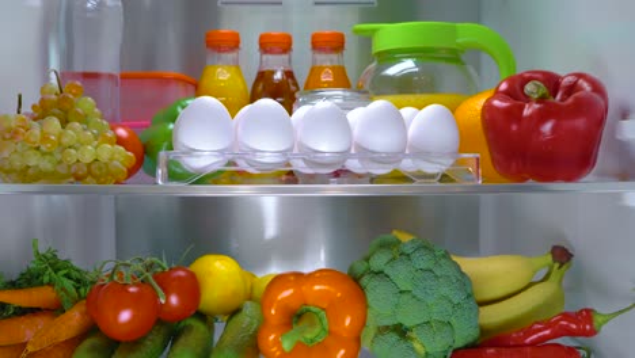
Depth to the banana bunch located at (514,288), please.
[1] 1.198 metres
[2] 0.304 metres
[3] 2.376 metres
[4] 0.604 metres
1
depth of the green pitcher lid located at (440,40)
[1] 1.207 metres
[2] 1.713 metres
1
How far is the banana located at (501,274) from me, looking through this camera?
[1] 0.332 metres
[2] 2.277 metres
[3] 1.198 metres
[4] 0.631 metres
3
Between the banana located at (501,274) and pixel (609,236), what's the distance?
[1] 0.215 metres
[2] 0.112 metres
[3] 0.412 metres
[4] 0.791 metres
2
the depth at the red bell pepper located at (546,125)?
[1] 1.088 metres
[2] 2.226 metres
1
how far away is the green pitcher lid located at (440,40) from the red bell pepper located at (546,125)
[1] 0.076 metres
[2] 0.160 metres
2
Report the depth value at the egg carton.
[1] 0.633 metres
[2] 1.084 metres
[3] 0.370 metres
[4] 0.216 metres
2
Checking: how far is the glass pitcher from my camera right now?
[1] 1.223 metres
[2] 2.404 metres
1
